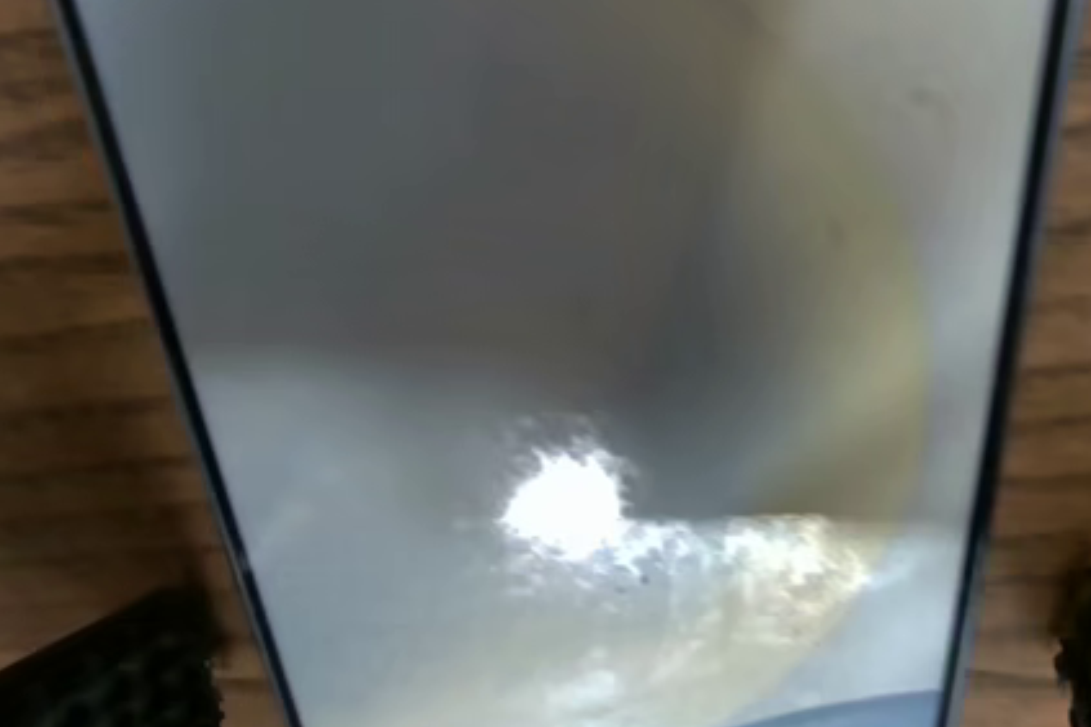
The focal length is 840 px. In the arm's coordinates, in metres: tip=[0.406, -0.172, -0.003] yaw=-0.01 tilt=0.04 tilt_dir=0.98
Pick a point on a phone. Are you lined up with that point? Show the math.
Phone: pixel (576, 143)
Spot straight below the gripper: (607, 635)
Offset right in the picture: about -0.003 m
Offset up in the picture: about 0.056 m
Picture right, in the arm's axes = (cos(yaw), sin(yaw)) = (cos(-0.01), sin(-0.01)) = (1.000, -0.010)
Picture up, in the arm's axes = (-sin(yaw), cos(yaw)) = (0.010, 1.000)
Move = offset right * picture right + offset up * picture up = -0.003 * (1.000, -0.010) + 0.056 * (0.010, 1.000) = (-0.002, 0.056) m
Target = tip + move = (0.406, -0.172) + (-0.002, 0.056) = (0.404, -0.116) m
Distance to move = sqrt((-0.002)^2 + 0.056^2) = 0.056 m
Lined up (within 0.02 m)? 0.056 >= 0.02, so no
